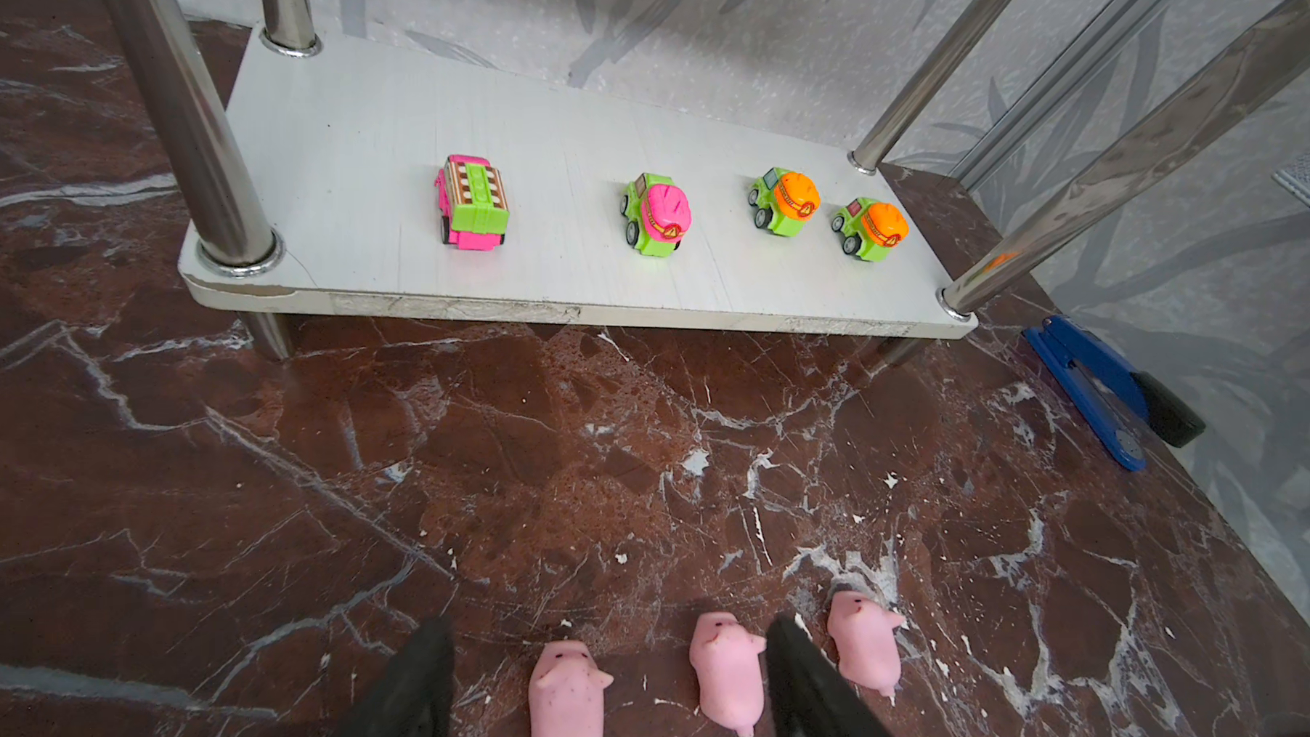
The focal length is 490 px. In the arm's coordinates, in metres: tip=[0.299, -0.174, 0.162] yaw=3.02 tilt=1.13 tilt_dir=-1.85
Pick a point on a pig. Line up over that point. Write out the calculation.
Pig: pixel (568, 677)
Spot straight below the gripper: (494, 713)
Gap right in the picture ≈ 0.025 m
Gap up in the picture ≈ 0.010 m
Picture right, in the arm's axes = (cos(yaw), sin(yaw)) = (cos(3.02), sin(3.02)) = (-0.993, 0.121)
Picture up, in the arm's axes = (-sin(yaw), cos(yaw)) = (-0.121, -0.993)
Move = gap right × picture right + gap up × picture up = 0.025 × (-0.993, 0.121) + 0.010 × (-0.121, -0.993) = (-0.026, -0.007) m
New position = tip + move = (0.299, -0.174) + (-0.026, -0.007) = (0.273, -0.181) m
Distance to move = √((-0.026)² + (-0.007)²) = 0.027 m
Lined up already (within 0.02 m)? 0.027 ≥ 0.02, so no
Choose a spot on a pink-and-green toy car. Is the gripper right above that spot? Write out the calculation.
Pink-and-green toy car: pixel (470, 184)
Spot straight below the gripper: (494, 713)
Gap right in the picture ≈ -0.052 m
Gap up in the picture ≈ 0.186 m
Picture right, in the arm's axes = (cos(yaw), sin(yaw)) = (cos(3.02), sin(3.02)) = (-0.993, 0.121)
Picture up, in the arm's axes = (-sin(yaw), cos(yaw)) = (-0.121, -0.993)
Move = gap right × picture right + gap up × picture up = -0.052 × (-0.993, 0.121) + 0.186 × (-0.121, -0.993) = (0.029, -0.191) m
New position = tip + move = (0.299, -0.174) + (0.029, -0.191) = (0.328, -0.365) m
Distance to move = √(0.029² + (-0.191)²) = 0.193 m
Lined up (within 0.02 m)? 0.193 ≥ 0.02, so no
